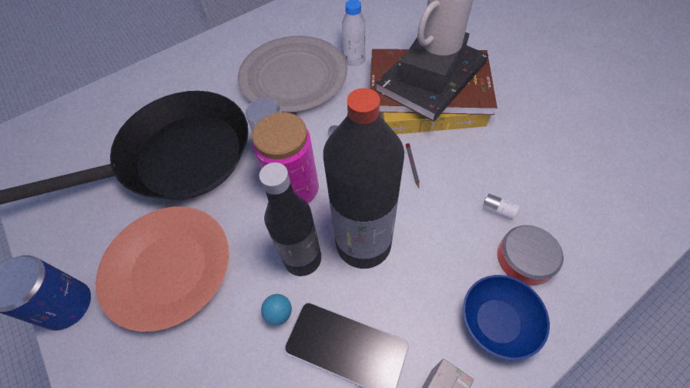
**Question:** Of the bottle near 289,222 and the mug near 443,25, which one is farther from the camera?
**Answer:** the mug

**Question:** Give the depth of the ball near 276,309 relative to the camera. Answer in millimetres.
**Answer:** 532 mm

**Question:** From this vantage point, how far off is pixel 439,350, in millimetres?
**Answer:** 536 mm

**Question:** I want to know how far pixel 444,363 is from the camera. Answer in millimetres.
**Answer:** 443 mm

**Question:** Which of these two is further from the camera: pixel 543,285, pixel 487,36?
**Answer:** pixel 487,36

**Question:** How far is pixel 135,255 from where the picture was taken, in millimetres?
**Answer:** 622 mm

**Question:** I'd like the distance from the camera to pixel 153,160. Answer in millimetres.
**Answer:** 722 mm

